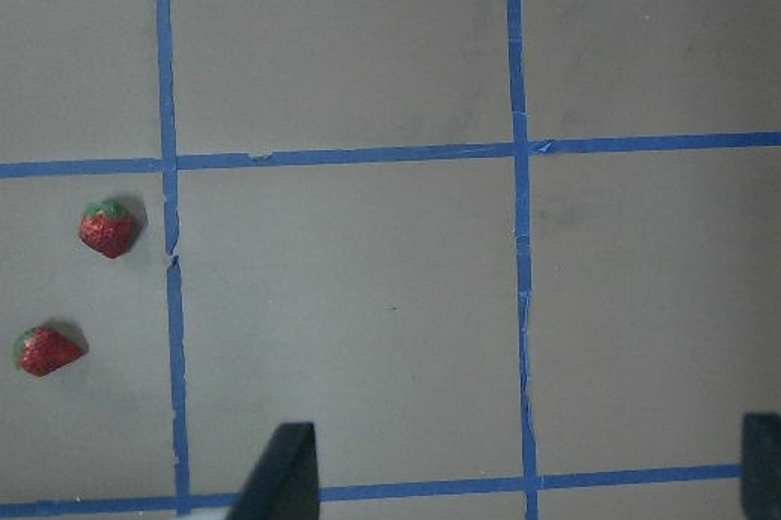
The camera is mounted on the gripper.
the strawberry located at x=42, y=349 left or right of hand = Left.
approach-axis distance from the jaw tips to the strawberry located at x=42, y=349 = 285 mm.
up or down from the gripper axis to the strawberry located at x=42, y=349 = Down.
